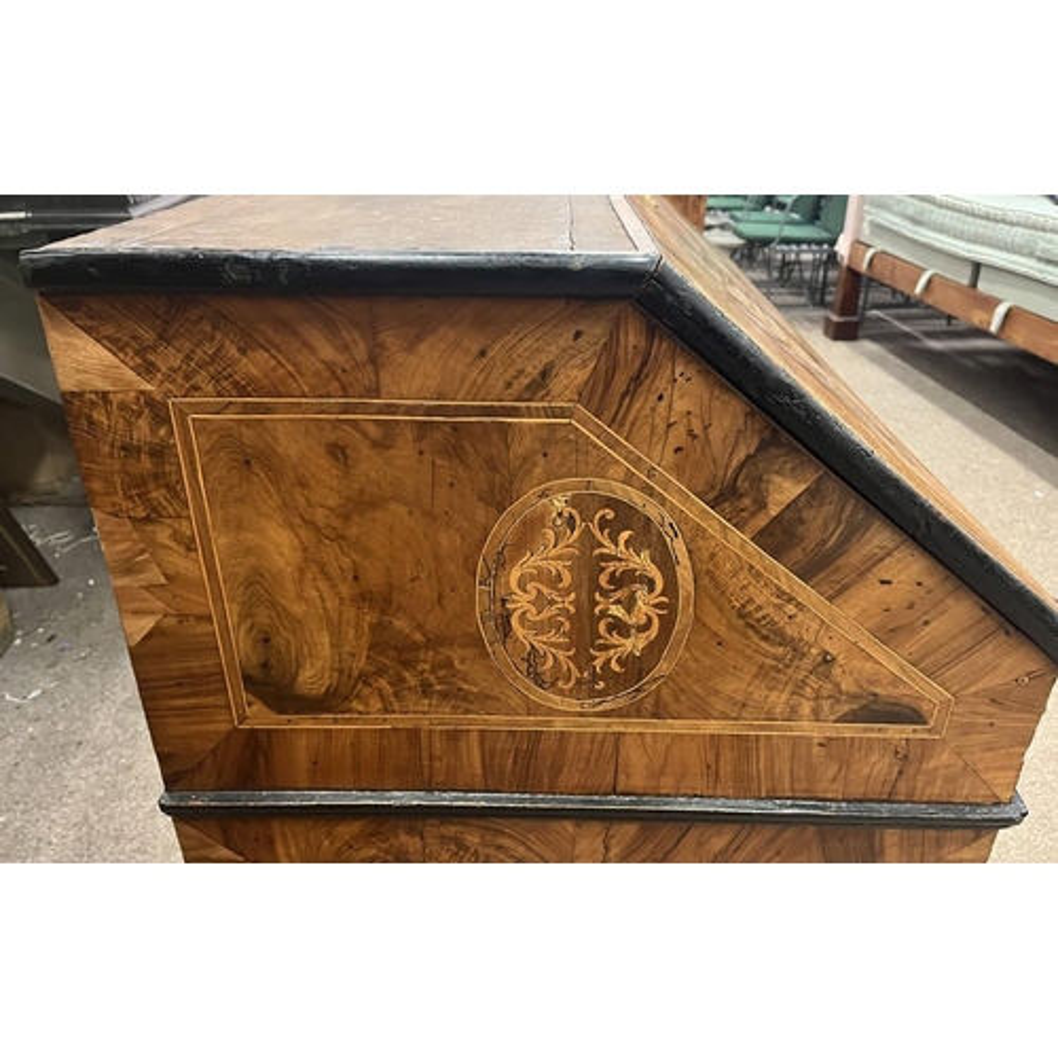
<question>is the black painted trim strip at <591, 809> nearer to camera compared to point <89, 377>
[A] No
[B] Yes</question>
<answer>A</answer>
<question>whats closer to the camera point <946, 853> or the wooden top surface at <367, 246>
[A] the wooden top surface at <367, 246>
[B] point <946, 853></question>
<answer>A</answer>
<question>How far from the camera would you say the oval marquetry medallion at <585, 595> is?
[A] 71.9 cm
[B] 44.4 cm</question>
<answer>A</answer>
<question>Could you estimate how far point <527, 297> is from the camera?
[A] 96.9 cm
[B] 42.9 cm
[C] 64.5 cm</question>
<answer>C</answer>
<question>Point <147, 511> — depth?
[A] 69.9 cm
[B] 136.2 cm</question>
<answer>A</answer>
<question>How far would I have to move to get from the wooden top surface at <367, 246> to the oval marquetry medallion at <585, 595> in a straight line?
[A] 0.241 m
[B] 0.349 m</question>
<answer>A</answer>
